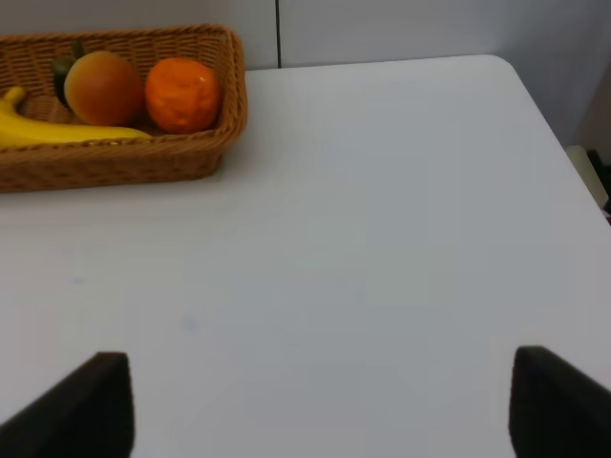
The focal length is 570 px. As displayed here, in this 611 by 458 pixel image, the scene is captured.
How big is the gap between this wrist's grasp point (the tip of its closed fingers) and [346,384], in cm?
26.9

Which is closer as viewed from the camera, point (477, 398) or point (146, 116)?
point (477, 398)

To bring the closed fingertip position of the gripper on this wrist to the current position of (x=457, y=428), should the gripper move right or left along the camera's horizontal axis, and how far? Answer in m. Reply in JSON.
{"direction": "right", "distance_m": 0.090}

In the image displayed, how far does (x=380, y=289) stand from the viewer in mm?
431

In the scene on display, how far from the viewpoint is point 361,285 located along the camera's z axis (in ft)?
1.42

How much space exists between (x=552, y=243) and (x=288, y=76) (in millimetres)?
328

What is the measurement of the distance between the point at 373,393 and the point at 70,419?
303 mm

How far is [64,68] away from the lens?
53.6 centimetres

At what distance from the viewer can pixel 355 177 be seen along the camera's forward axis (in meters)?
0.52

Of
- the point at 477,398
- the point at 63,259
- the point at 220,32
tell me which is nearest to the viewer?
the point at 477,398

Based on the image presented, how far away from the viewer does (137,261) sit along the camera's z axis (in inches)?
17.79

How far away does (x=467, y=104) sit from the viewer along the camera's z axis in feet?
1.94

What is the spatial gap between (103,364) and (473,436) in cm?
30.1

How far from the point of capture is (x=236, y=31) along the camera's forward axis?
2.018 feet

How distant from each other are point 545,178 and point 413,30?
0.741 feet

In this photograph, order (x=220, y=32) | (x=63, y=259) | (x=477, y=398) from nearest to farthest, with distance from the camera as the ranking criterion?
1. (x=477, y=398)
2. (x=63, y=259)
3. (x=220, y=32)

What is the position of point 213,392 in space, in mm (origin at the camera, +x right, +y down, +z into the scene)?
(-59, 104, 375)

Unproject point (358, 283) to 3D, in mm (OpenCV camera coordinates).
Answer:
(42, 39, 435)

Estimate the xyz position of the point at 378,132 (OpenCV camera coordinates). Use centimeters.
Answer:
(7.3, -9.9, 56.4)

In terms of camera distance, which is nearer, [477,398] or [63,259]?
[477,398]

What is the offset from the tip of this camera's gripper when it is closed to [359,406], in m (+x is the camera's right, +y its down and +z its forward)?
(0.031, 0.080, 0.248)

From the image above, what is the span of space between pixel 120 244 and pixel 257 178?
0.13 m

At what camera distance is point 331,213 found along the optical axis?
0.49 metres

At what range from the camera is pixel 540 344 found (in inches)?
15.66

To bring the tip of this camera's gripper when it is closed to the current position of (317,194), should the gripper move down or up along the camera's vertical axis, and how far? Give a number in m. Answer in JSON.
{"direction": "up", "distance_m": 0.065}

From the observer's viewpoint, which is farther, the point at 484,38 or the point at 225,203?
the point at 484,38

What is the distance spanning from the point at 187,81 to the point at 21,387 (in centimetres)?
28.3
